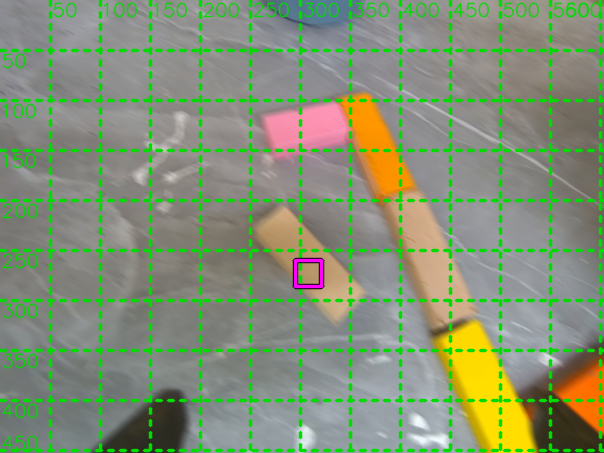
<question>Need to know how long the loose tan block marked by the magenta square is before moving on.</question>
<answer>close to 2.9 inches</answer>
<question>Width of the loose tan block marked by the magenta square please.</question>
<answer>Best guess: 1.1 inches.</answer>
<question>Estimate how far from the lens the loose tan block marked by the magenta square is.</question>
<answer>8.5 inches from the camera.</answer>
